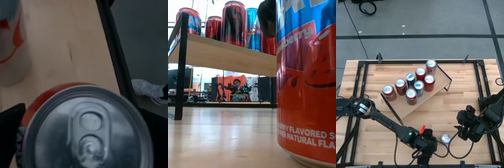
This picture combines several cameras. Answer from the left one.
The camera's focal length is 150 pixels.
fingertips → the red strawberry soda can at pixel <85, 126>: 4.1 cm.
